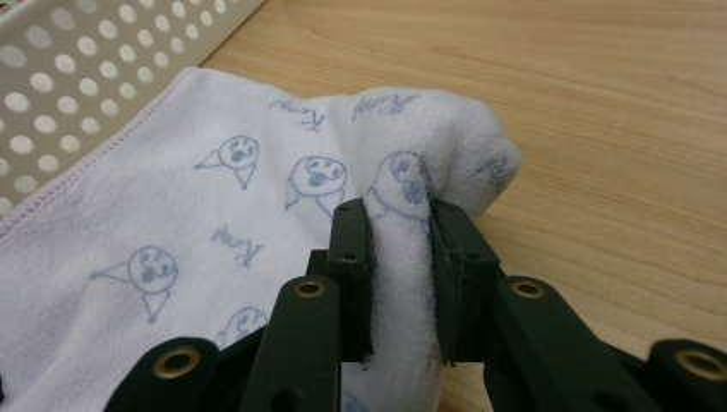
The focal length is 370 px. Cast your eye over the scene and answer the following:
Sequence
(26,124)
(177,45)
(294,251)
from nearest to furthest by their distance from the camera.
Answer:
(294,251) → (26,124) → (177,45)

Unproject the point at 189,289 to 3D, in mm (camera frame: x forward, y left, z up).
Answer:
(114, 53, -26)

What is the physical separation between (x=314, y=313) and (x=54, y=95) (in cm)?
21.6

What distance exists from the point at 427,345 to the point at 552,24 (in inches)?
8.03

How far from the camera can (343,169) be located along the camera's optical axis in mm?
126

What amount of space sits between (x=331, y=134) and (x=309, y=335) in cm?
9.7

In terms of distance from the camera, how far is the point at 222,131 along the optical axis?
16.3cm

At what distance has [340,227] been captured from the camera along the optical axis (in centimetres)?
8.5

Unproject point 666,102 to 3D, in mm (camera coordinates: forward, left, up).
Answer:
(163, -134, 46)

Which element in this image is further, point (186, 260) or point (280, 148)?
point (280, 148)

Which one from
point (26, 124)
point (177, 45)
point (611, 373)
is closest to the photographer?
point (611, 373)

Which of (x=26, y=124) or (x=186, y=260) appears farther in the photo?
(x=26, y=124)

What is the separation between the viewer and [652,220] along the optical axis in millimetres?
137

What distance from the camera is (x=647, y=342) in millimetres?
116

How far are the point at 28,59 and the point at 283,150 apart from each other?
0.144 m

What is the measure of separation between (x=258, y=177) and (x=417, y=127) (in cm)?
7.4

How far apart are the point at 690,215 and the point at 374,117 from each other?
123mm

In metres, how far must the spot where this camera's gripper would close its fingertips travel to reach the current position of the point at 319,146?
0.046

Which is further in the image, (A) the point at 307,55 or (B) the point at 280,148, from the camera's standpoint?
(A) the point at 307,55

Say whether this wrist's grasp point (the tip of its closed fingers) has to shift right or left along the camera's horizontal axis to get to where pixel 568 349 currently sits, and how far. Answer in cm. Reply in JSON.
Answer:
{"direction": "right", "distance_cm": 2.1}

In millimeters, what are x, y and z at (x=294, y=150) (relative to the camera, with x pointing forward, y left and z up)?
(143, 26, 21)

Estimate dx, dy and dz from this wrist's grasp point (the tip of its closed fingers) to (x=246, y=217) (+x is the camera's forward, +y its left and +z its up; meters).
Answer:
(0.018, 0.050, 0.002)

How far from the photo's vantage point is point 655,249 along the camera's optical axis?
13.1 centimetres

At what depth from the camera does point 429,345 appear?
0.080 m

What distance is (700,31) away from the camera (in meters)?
0.180

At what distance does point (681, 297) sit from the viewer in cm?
12.1

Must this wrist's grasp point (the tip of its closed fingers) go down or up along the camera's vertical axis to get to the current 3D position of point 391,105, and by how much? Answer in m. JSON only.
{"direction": "up", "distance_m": 0.033}
